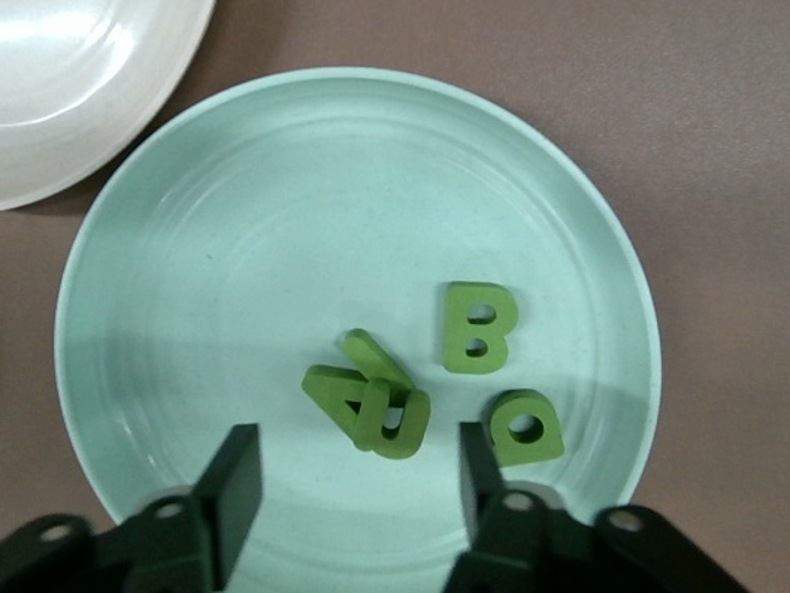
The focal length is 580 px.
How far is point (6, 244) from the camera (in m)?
0.221
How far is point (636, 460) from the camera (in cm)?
18.3
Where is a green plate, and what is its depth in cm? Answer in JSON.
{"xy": [312, 205], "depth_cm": 20.3}
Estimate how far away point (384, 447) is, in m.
0.198
